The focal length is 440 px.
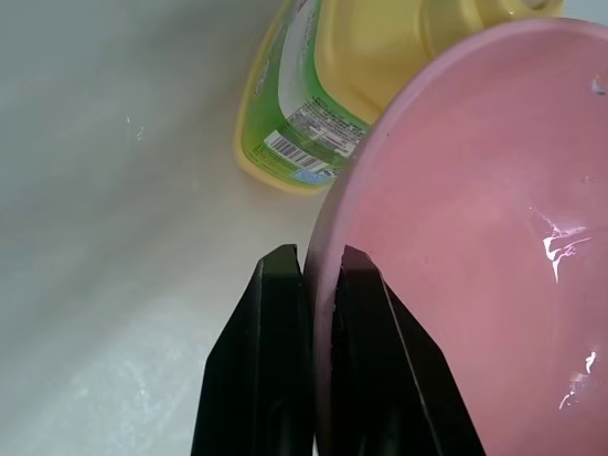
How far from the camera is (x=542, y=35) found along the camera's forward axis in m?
0.088

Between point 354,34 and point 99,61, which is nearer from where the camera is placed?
point 354,34

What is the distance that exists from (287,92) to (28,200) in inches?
5.49

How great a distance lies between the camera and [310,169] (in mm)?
202

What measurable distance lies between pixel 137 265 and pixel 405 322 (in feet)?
0.605

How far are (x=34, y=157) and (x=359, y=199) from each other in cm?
19.9

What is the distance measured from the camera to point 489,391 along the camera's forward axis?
5.71 inches

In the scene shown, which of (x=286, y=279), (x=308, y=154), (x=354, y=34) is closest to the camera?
(x=286, y=279)

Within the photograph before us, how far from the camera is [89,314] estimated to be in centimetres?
21.2

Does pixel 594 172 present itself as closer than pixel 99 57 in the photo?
Yes

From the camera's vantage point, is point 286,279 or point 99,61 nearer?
point 286,279

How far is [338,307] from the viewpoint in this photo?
0.070m

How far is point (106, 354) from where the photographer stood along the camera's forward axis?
213 millimetres

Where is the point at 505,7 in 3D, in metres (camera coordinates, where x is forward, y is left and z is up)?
(0.101, -0.047, 0.051)

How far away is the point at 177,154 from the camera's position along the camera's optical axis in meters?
0.232

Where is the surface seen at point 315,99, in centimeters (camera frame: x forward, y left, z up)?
(15.2, -0.4, 4.5)

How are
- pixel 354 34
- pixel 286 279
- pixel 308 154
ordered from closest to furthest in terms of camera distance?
pixel 286 279, pixel 354 34, pixel 308 154

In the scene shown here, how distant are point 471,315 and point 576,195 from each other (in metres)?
0.051

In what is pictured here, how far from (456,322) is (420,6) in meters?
0.096

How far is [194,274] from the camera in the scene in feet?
0.762

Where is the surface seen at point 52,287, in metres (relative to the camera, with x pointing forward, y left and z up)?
(0.206, 0.122, -0.029)

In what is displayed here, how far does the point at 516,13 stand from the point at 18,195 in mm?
216

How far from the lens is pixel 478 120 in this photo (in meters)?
0.116
